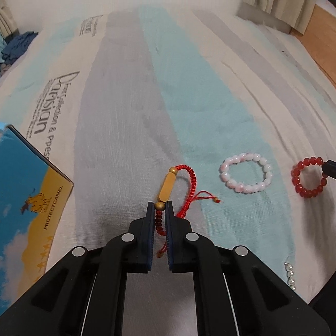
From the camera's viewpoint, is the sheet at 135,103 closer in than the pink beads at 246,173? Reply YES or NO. NO
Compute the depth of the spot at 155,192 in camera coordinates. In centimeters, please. About 17.8 cm.
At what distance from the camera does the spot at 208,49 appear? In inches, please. Maybe 14.8 in.
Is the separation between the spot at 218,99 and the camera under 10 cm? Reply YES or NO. NO
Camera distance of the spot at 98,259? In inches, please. Its depth is about 2.6 in.
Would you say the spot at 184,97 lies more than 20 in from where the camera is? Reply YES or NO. NO
